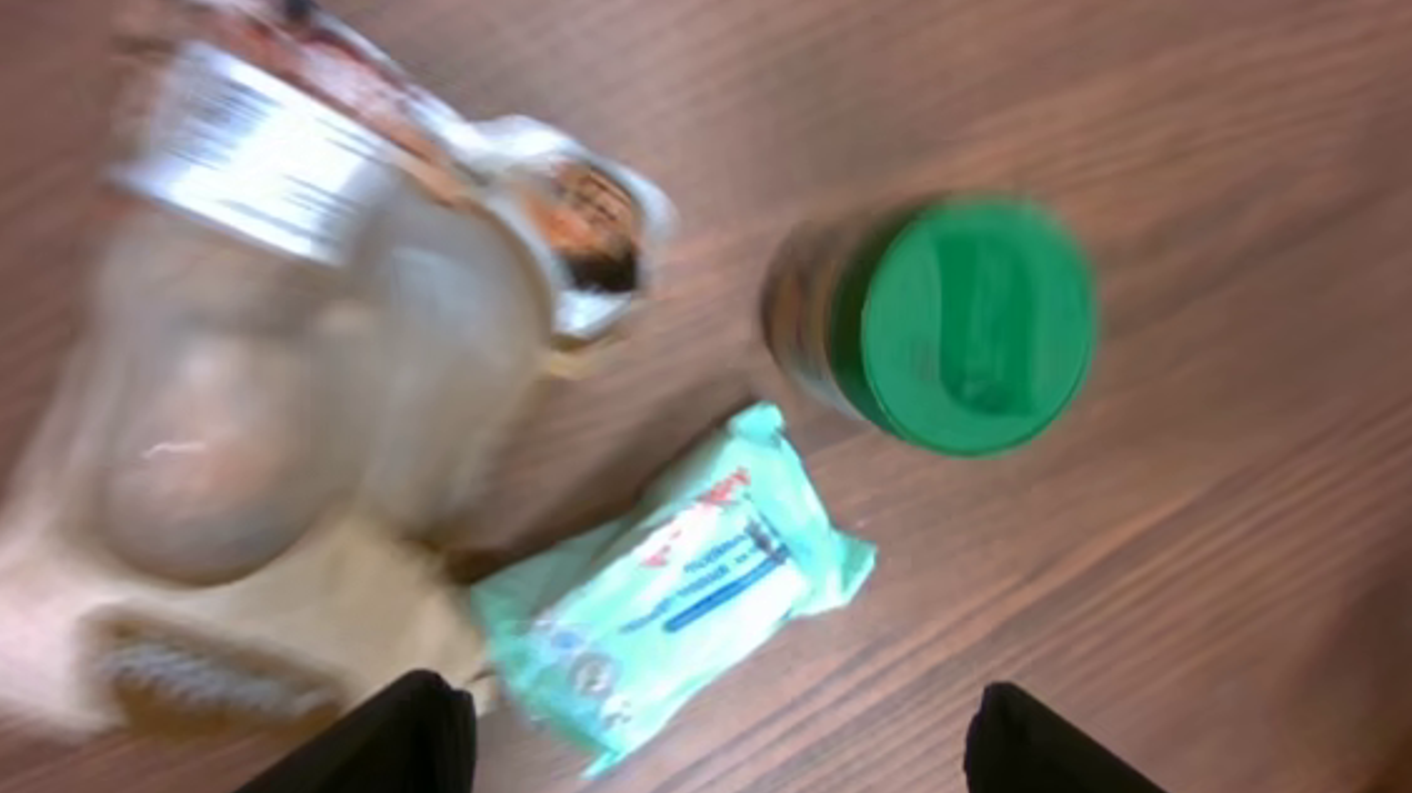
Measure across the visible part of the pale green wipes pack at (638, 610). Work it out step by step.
True size ≈ 11.8 cm
Endpoints: (515, 696), (813, 490)
Size in the image = √((813 - 515)² + (696 - 490)²) = 362 px
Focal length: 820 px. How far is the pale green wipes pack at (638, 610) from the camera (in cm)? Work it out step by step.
Depth = focal length × true size / size in the image = 820 × 11.8 / 362 = 26.7 cm
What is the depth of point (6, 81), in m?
0.219
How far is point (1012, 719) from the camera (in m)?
0.083
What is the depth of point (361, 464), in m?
0.202
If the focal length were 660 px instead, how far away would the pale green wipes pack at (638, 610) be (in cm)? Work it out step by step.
Depth = focal length × true size / size in the image = 660 × 11.8 / 362 = 21.5 cm
